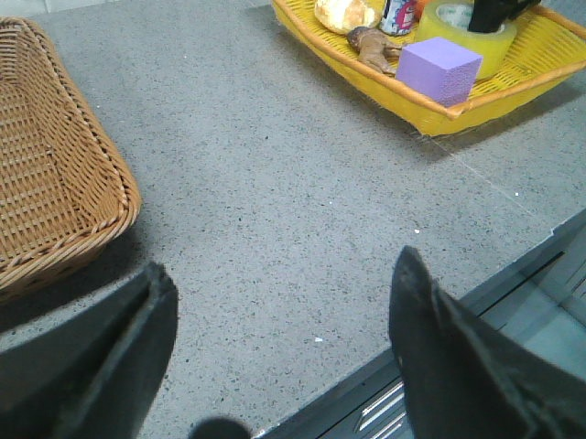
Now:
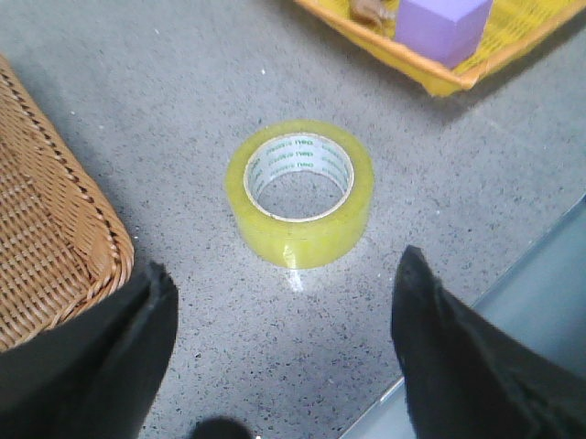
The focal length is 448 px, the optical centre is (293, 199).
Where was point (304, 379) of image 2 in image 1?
[275, 351]
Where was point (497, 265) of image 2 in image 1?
[466, 282]
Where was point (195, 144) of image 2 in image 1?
[205, 147]
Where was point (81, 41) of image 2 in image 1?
[117, 54]
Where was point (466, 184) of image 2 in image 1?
[444, 212]
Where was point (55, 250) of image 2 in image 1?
[60, 207]
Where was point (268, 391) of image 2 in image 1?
[239, 358]
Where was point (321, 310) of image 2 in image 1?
[300, 296]
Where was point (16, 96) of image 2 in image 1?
[57, 73]
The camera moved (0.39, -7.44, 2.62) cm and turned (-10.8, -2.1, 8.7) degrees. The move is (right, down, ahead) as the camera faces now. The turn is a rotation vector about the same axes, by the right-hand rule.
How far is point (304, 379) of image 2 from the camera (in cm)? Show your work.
Match in image 1: (275, 351)
Lens distortion: small
Without the rotation = (275, 351) rotated by (10.8, 2.1, -8.7) degrees = (308, 261)
Disparity in y = 261 - 379 = -118 px
Pixels from centre = 261 - 199 = 62 px
Depth = (focal length * move down - pixels from centre * move ahead) / disparity = (448 * (-7.44) - 62 * 2.62) / (-118) = (-3333.12 - 162.44) / (-118) = -3495.56 / (-118) = 29.6 cm
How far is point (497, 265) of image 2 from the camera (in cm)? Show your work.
Match in image 1: (466, 282)
Lens distortion: small
Without the rotation = (466, 282) rotated by (10.8, 2.1, -8.7) degrees = (487, 169)
Disparity in y = 169 - 265 = -96 px
Pixels from centre = 169 - 199 = -30 px
Depth = (focal length * move down - pixels from centre * move ahead) / disparity = (448 * (-7.44) - (-30) * 2.62) / (-96) = (-3333.12 - (-78.6)) / (-96) = -3254.52 / (-96) = 33.9 cm
